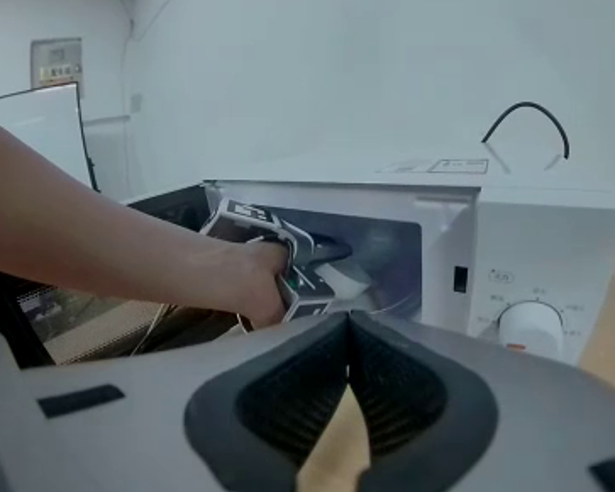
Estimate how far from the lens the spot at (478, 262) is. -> 12.6cm, roughly.
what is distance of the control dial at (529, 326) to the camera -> Approximately 11.1cm.
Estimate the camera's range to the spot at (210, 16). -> Roughly 89.9cm from the viewpoint.
